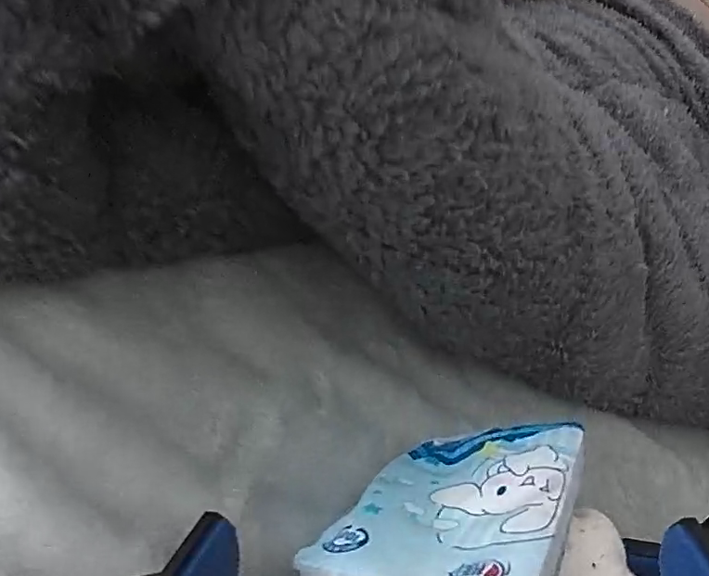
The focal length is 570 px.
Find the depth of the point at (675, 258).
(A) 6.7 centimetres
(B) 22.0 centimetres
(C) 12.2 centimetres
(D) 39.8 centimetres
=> B
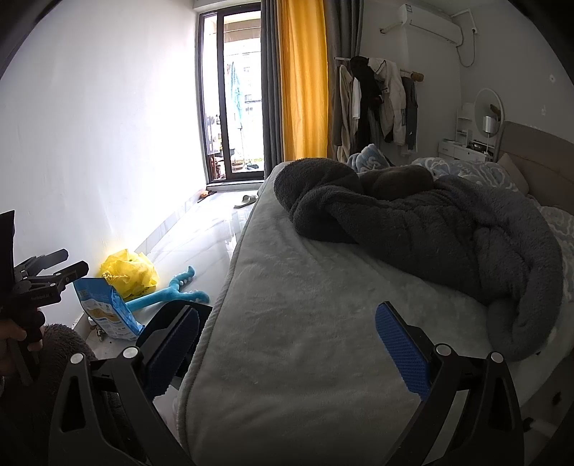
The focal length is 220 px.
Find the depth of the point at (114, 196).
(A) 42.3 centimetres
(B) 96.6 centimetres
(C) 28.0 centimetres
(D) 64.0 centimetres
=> B
